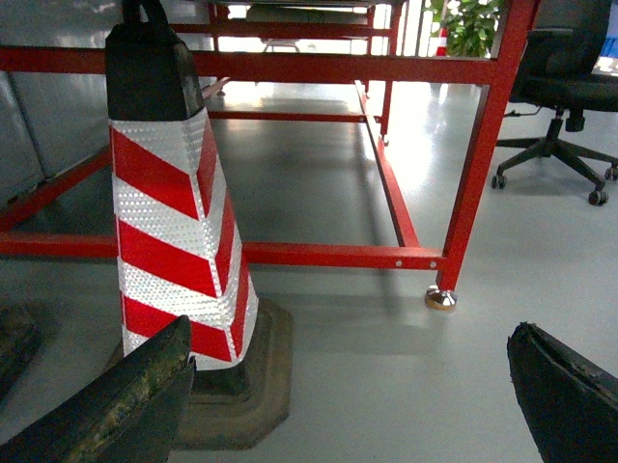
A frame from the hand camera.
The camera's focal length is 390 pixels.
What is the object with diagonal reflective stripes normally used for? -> It is normally used to mark off an area or warn people of a hazard.
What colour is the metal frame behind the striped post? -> Red.
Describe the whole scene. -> A striped traffic post with a black top and a dark base stands on a smooth grey floor in front of a red metal frame. An office chair is off to the right, and some green leaves can be seen in the background. Dark gripper fingers show at the lower edges of the view.
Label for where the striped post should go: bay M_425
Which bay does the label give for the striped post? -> The label says the striped post should go to bay M_425.
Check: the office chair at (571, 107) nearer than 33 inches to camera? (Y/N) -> N
